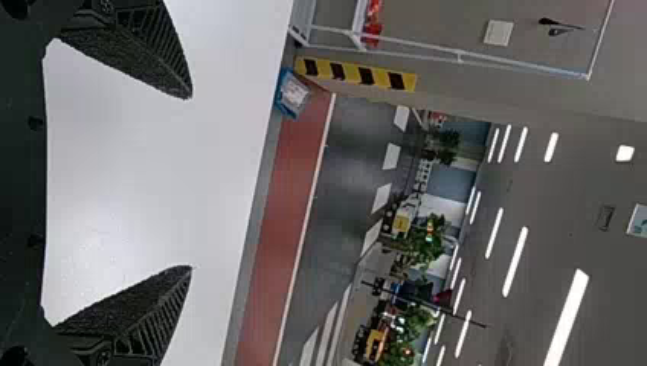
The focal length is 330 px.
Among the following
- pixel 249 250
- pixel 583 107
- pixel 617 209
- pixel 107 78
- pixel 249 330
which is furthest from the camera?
pixel 617 209

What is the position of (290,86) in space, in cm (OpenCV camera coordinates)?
(-20.0, -58.2, 201.1)

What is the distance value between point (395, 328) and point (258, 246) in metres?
8.799

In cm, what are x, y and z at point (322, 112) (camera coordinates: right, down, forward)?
(-0.8, -62.2, 295.7)

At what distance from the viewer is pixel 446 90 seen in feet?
6.142

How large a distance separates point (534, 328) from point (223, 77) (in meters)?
5.093

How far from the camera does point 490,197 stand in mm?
9048

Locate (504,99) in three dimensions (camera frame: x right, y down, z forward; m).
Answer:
(0.975, -0.442, 1.772)

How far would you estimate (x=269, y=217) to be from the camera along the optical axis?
2.468 meters

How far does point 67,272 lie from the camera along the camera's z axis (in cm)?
26.7

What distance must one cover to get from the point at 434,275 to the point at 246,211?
11535 millimetres

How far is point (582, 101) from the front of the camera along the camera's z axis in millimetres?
1652

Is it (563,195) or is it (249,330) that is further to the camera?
(563,195)

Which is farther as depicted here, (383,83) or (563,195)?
(563,195)

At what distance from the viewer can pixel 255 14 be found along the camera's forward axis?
0.407 meters

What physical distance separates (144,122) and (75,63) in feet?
0.241

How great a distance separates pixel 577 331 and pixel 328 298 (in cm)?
306.6

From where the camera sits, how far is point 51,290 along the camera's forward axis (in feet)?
0.848

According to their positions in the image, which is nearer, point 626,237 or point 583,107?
point 583,107

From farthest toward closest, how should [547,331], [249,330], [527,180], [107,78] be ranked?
1. [527,180]
2. [547,331]
3. [249,330]
4. [107,78]

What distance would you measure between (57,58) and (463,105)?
217.6 centimetres

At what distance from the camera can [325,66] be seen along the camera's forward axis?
2111mm

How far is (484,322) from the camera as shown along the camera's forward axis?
634.6 cm
